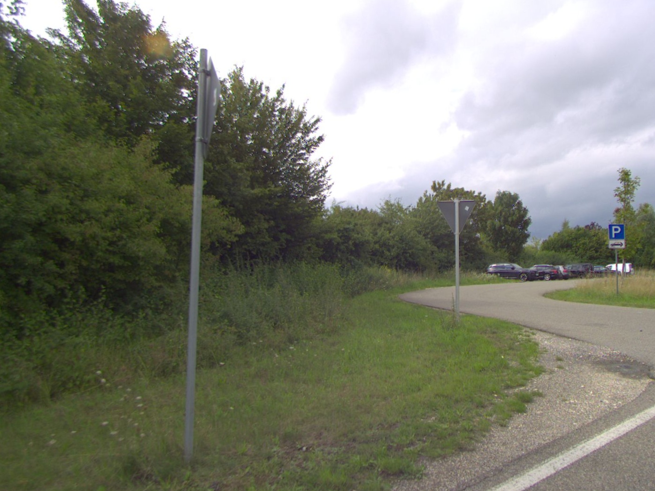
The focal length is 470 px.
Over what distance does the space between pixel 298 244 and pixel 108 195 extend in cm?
1171

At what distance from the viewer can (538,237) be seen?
238 ft

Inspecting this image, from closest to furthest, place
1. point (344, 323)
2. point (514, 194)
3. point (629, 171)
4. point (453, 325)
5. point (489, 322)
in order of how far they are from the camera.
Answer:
1. point (453, 325)
2. point (489, 322)
3. point (344, 323)
4. point (629, 171)
5. point (514, 194)

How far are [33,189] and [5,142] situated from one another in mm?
644

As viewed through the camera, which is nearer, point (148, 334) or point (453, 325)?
point (148, 334)

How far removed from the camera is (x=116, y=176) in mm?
7513

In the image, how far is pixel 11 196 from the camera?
6.10 metres

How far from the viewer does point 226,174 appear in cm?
1557

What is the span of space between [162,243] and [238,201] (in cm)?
548

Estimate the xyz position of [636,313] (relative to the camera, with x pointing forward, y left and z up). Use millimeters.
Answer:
(11855, -8349, -1762)

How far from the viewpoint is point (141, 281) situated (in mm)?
8607

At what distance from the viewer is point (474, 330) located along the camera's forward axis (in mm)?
8950

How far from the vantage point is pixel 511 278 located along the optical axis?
114 ft

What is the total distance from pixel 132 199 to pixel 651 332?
387 inches

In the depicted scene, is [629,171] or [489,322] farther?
[629,171]

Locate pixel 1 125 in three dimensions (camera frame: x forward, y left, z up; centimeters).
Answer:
(640, 415, 147)

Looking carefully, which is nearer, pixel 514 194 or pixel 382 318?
pixel 382 318

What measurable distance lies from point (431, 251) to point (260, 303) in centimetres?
3365

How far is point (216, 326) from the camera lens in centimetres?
772

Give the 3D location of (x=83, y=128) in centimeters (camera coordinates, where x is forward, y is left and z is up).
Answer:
(971, 478, 221)

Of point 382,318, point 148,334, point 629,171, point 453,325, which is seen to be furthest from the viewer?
point 629,171

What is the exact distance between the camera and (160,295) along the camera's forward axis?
8825 mm

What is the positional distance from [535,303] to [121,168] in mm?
13139
